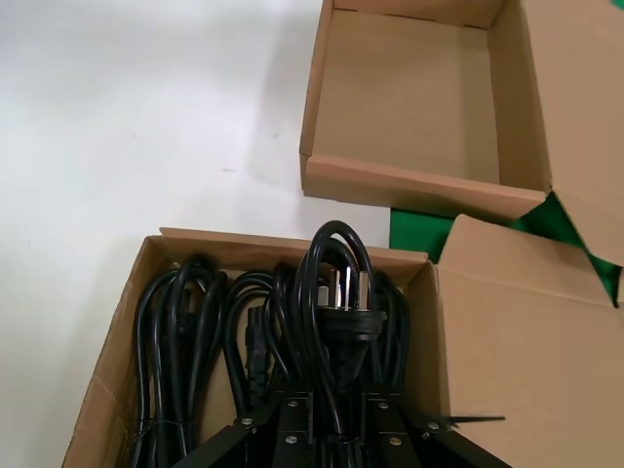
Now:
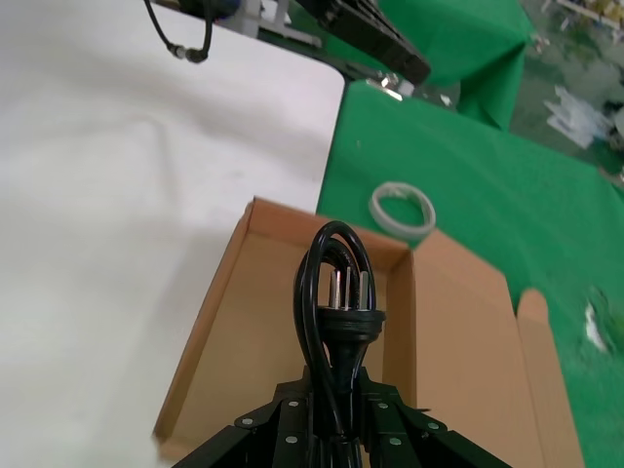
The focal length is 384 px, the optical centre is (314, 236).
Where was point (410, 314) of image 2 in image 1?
[523, 47]
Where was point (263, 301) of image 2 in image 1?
[364, 69]
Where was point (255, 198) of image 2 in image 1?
out of view
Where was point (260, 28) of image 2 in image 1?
out of view
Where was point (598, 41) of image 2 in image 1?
out of view
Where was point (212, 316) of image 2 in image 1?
[320, 81]
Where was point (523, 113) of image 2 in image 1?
out of view
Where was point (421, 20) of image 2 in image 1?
out of view
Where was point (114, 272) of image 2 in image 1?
[218, 61]
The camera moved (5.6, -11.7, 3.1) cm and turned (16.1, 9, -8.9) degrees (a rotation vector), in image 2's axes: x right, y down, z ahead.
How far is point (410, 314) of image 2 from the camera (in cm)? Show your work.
Match in image 1: (523, 47)
Lens distortion: small
With the camera's turn undone = (523, 47) rotated by (-16.1, -9, 8.9) degrees = (453, 200)
Parallax in y = 200 - 314 = -114 px
Pixels from centre = 200 - 236 = -36 px
Depth = (focal length * move down - pixels from centre * move ahead) / parallax = (384 * (-11.7) - (-36) * 3.1) / (-114) = (-4492.8 - (-111.6)) / (-114) = -4381.2 / (-114) = 38.4 cm
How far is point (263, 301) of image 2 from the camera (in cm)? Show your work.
Match in image 1: (364, 69)
Lens distortion: small
With the camera's turn undone = (364, 69) rotated by (-16.1, -9, 8.9) degrees = (317, 191)
Parallax in y = 191 - 301 = -110 px
Pixels from centre = 191 - 236 = -45 px
Depth = (focal length * move down - pixels from centre * move ahead) / parallax = (384 * (-11.7) - (-45) * 3.1) / (-110) = (-4492.8 - (-139.5)) / (-110) = -4353.3 / (-110) = 39.6 cm
